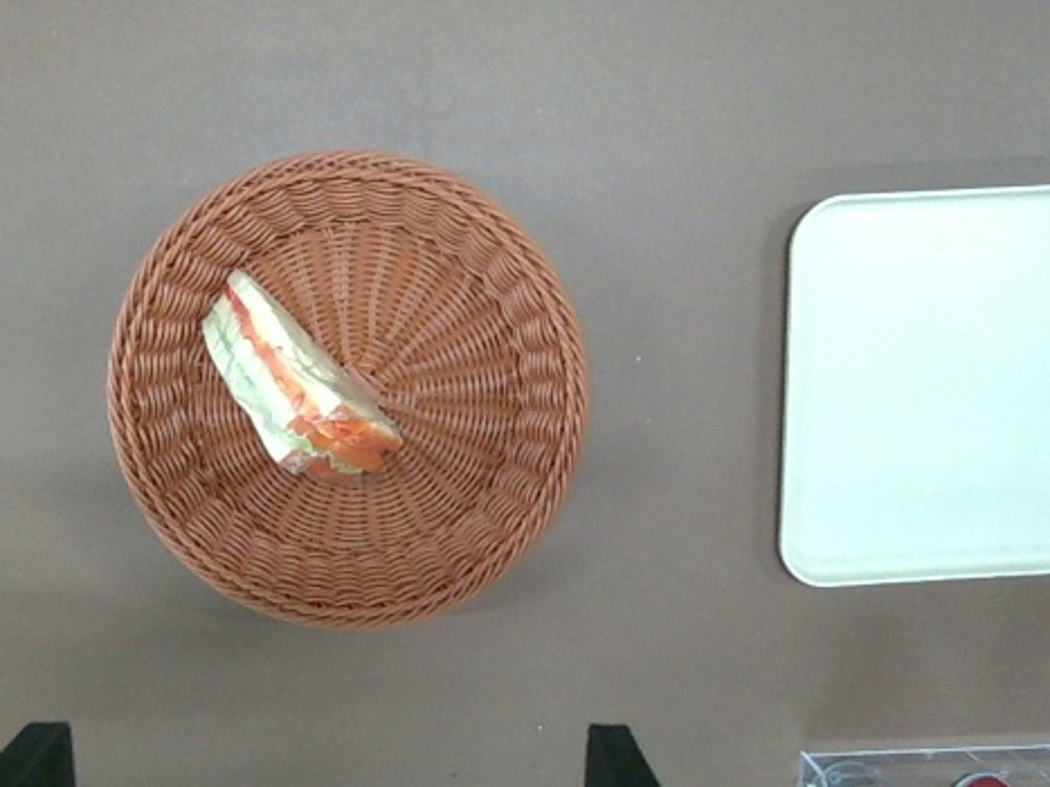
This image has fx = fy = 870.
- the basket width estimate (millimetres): 291
